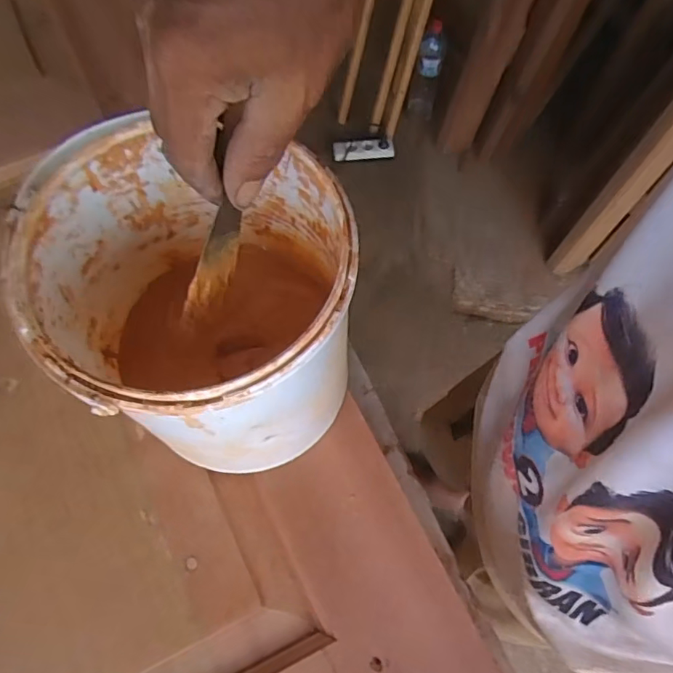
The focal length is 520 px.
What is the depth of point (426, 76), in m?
1.596
